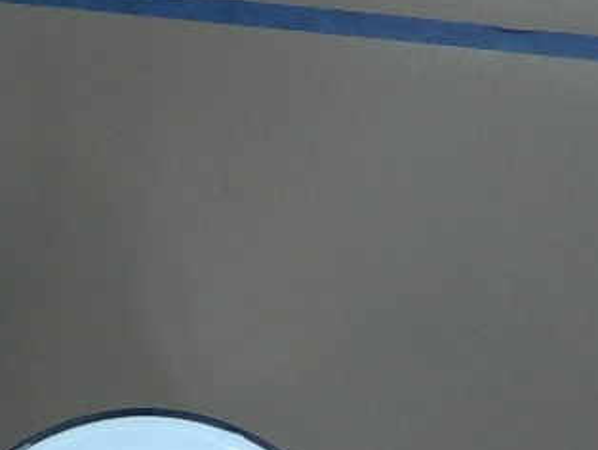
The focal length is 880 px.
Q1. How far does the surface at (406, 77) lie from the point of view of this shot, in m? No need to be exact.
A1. Close to 0.34 meters.

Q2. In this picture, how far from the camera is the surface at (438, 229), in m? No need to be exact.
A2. Its depth is about 0.33 meters.

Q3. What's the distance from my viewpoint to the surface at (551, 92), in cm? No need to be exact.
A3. 34 centimeters or so.

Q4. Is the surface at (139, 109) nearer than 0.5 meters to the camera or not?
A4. Yes

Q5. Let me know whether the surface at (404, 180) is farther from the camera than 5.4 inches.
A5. Yes

